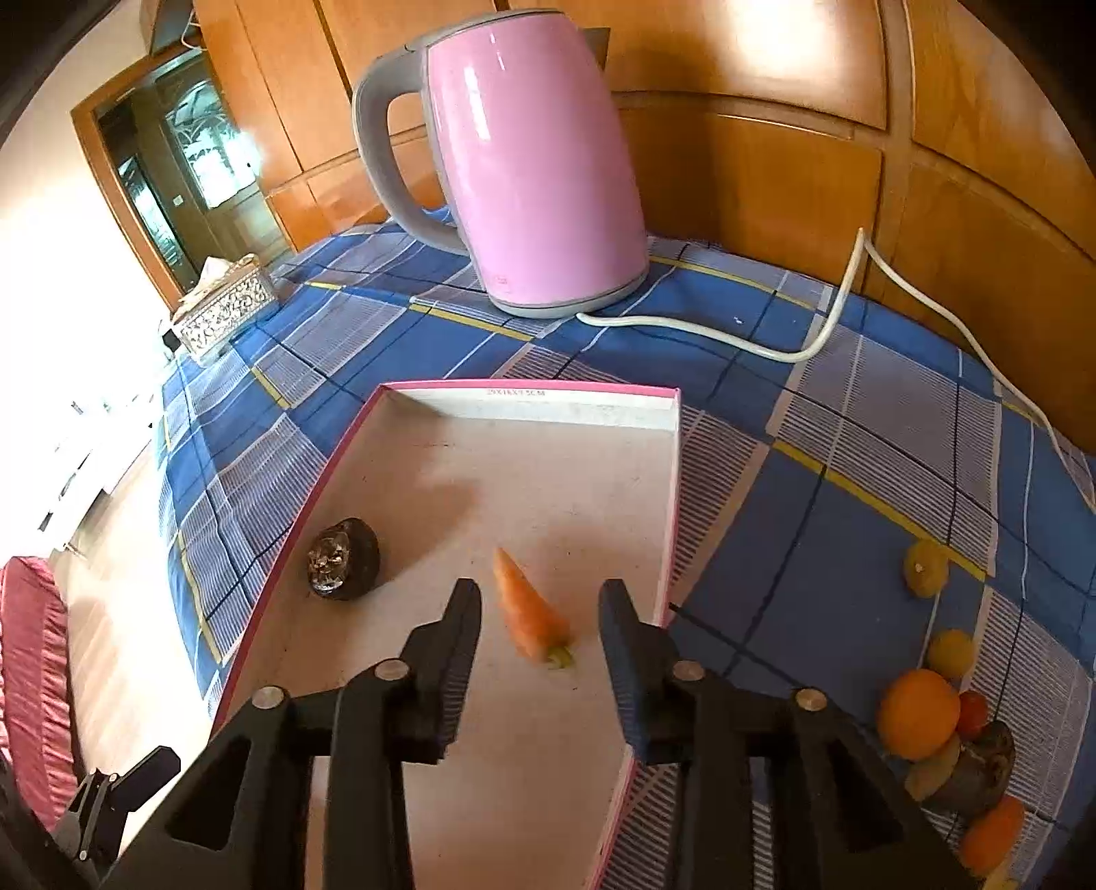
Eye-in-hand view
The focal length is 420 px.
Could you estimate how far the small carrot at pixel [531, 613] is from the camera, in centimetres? approx. 16.4cm
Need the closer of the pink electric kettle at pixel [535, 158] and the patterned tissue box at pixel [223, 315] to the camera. the pink electric kettle
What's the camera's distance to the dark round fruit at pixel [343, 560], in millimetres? approx. 184mm
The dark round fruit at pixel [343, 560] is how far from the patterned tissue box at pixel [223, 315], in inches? approx. 20.9in
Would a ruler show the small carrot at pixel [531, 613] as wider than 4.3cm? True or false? false
